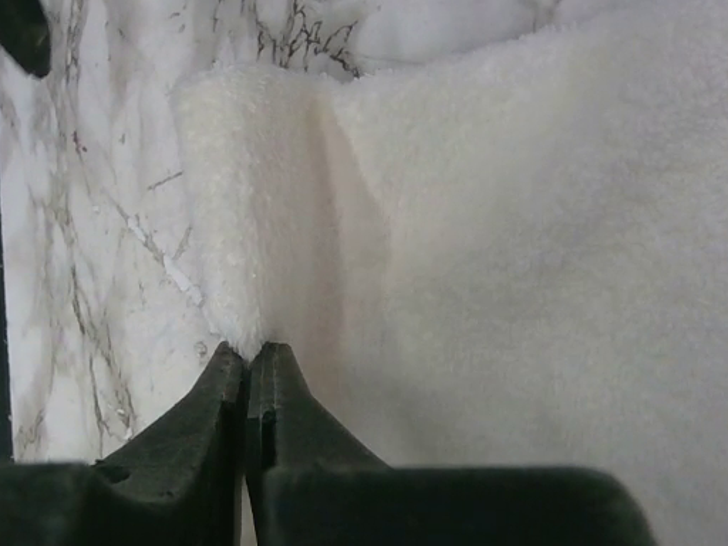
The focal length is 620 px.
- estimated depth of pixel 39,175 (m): 0.276
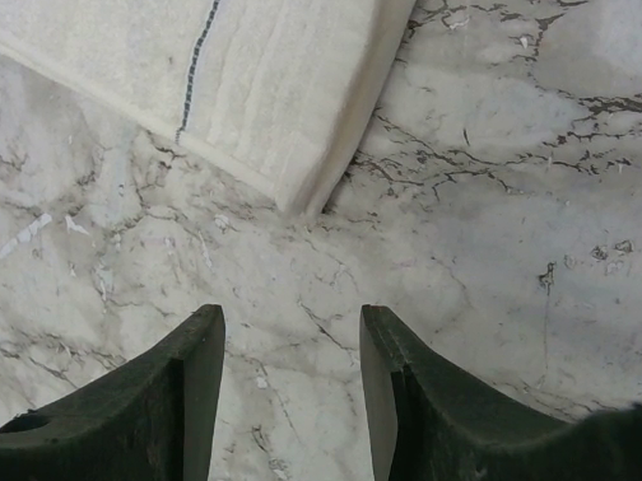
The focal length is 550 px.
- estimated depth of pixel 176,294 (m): 0.261
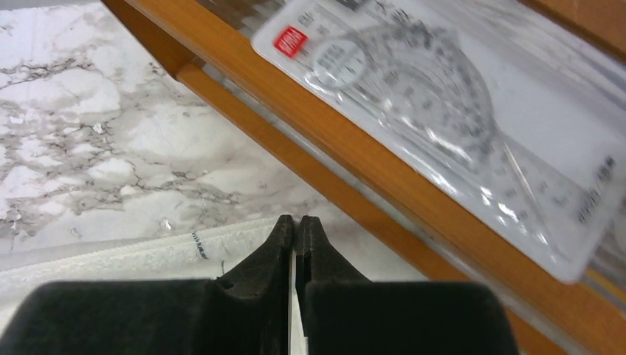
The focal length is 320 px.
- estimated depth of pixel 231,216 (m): 0.295
